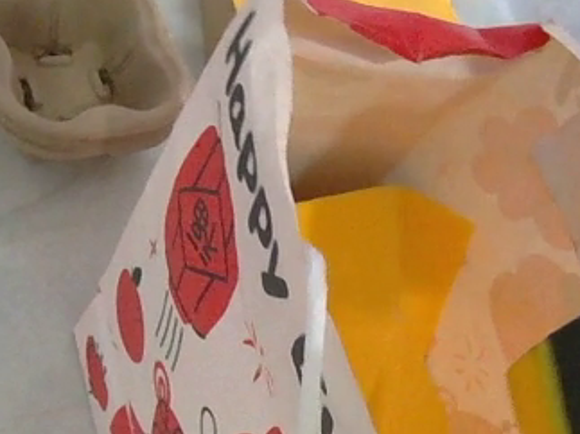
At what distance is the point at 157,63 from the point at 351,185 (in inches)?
6.10

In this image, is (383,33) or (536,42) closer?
(383,33)

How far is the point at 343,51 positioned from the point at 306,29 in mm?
17

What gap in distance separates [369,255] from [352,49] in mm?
111

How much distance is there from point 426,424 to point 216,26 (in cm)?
28.9

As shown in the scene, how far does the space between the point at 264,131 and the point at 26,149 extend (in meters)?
0.24

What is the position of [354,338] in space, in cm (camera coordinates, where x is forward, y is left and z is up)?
(28.3, -2.6, -4.9)

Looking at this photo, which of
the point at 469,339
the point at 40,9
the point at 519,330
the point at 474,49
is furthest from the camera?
the point at 40,9

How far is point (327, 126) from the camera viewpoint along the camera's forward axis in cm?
24.9

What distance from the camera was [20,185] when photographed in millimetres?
386

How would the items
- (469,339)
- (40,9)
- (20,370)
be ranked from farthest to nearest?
(40,9)
(20,370)
(469,339)

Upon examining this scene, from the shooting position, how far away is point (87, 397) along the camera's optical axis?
34.9 centimetres

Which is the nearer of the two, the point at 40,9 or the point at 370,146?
the point at 370,146

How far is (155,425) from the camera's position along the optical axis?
0.24 meters

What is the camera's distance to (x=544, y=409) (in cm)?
14.3

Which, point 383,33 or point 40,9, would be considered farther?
point 40,9

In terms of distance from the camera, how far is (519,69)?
222 millimetres

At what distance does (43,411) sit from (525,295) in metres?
0.23

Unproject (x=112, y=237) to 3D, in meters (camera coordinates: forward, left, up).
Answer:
(0.396, 0.098, -0.012)

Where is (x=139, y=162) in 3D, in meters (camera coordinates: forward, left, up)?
(0.424, 0.089, 0.031)

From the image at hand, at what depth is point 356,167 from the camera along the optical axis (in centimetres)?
28.1

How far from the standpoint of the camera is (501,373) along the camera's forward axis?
10.53 inches

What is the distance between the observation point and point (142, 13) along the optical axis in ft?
1.31
